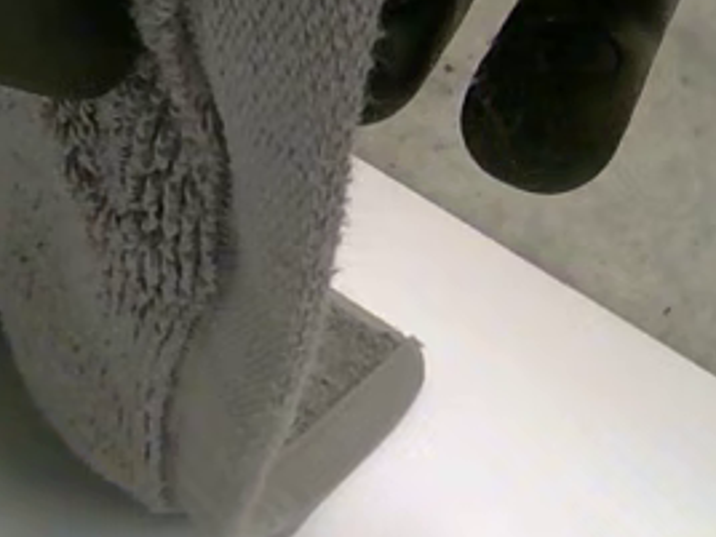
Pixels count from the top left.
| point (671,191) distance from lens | 635 millimeters |
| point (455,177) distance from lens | 668 millimeters |
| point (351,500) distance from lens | 323 millimeters |
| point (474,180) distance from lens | 665 millimeters |
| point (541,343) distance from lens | 545 millimeters |
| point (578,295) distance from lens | 653 millimeters |
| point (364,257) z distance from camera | 525 millimeters |
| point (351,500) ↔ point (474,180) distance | 371 millimeters |
